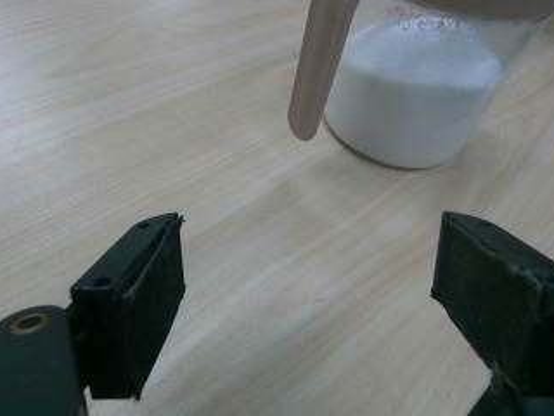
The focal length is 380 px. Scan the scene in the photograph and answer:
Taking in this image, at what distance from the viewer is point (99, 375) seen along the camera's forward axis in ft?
0.216

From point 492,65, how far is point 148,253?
143 millimetres

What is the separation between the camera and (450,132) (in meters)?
0.169

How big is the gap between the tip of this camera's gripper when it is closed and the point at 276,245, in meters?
0.040

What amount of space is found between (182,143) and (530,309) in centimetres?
15.3

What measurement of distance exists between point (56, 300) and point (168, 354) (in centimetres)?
4.3

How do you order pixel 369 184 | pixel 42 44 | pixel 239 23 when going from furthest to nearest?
pixel 239 23, pixel 42 44, pixel 369 184

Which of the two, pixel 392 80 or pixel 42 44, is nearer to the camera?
pixel 392 80

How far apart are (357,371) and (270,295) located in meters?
0.038

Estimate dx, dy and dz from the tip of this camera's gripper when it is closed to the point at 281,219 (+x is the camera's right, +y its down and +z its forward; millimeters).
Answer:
(-9, -2, 45)

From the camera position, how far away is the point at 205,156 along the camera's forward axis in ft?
0.576

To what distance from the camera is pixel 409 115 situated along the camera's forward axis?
0.529 feet

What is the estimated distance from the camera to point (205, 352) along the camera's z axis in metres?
0.120

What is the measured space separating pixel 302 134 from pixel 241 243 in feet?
0.171

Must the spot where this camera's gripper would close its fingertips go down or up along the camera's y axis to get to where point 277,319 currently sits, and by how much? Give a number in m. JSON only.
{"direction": "down", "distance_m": 0.032}

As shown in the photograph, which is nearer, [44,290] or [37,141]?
[44,290]

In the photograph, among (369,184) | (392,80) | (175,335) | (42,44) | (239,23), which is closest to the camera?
(175,335)

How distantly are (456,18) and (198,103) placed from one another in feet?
0.416

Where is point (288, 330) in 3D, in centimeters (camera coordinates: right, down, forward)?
(0.4, 4.2, 12.8)

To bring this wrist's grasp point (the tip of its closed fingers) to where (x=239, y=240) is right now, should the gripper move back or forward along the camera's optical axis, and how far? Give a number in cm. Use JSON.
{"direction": "forward", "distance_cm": 3.7}

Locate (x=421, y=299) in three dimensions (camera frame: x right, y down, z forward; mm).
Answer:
(55, 35, 142)

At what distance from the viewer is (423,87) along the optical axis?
0.151 meters

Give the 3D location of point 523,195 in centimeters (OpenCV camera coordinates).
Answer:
(12.3, -0.6, 18.5)

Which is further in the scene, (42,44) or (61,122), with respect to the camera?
(42,44)

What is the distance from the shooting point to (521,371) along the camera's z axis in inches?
2.63

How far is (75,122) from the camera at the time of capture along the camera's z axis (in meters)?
0.180

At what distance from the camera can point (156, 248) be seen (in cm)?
7.9
